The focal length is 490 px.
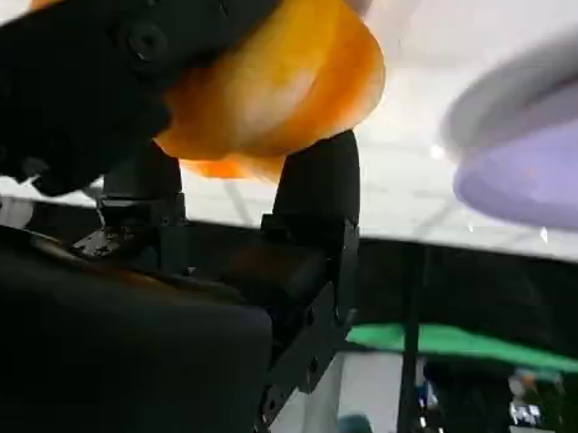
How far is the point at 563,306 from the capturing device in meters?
0.830

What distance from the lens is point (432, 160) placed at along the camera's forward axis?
10.94 inches

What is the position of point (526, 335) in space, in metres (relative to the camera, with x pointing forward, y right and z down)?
(0.824, 0.397, 0.200)

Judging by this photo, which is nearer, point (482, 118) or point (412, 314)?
point (482, 118)

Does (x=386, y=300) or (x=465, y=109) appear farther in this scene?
(x=386, y=300)

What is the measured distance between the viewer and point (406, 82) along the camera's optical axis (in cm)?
19.5

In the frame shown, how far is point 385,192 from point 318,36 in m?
0.261

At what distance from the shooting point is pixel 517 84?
18.7 centimetres

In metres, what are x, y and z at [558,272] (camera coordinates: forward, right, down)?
(0.831, 0.458, 0.095)

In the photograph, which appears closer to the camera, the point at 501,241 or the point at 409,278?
the point at 501,241

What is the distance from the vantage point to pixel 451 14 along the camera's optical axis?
0.150 metres

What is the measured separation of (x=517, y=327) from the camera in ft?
2.703

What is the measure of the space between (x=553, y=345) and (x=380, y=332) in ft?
0.945

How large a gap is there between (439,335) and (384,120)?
0.708 m

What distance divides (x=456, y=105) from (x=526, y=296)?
72.1 centimetres

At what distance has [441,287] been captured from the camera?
82.2 cm

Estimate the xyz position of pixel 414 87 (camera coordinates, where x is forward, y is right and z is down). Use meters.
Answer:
(0.199, 0.052, -0.054)

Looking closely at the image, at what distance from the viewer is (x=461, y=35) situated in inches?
6.32

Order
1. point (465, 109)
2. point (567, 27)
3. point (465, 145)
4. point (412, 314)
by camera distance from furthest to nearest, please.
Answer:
point (412, 314), point (465, 145), point (465, 109), point (567, 27)

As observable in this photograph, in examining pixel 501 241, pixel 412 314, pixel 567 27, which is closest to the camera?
pixel 567 27

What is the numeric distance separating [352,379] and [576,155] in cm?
148.4

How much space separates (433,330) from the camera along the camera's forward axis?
83.2 centimetres

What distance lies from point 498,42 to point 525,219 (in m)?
0.156
